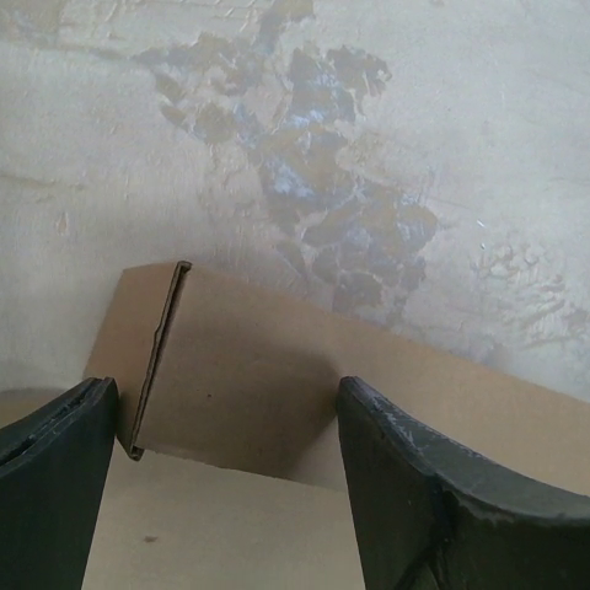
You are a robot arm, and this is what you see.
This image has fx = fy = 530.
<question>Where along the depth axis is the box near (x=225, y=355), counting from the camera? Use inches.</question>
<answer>~5.3 inches.</answer>
